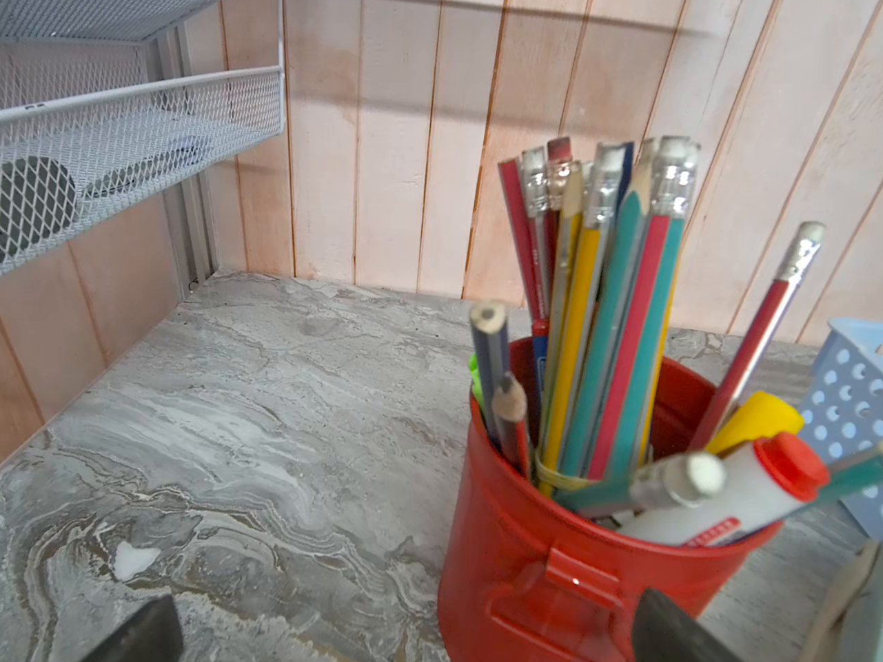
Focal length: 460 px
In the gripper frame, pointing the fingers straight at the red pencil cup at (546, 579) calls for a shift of 4.0 cm right and 2.5 cm down.
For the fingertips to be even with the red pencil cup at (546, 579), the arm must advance 2.6 cm.
